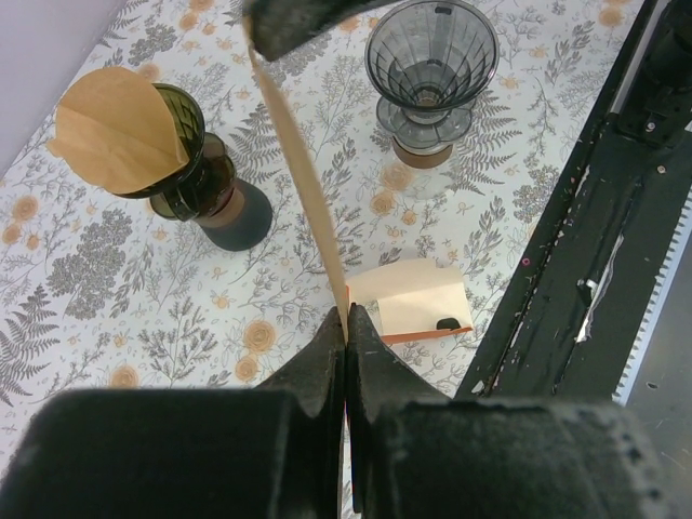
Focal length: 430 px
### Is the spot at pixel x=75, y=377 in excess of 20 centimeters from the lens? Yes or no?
Yes

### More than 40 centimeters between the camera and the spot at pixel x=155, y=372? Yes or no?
Yes

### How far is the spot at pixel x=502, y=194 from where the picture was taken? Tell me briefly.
Estimated at 51.5 centimeters.

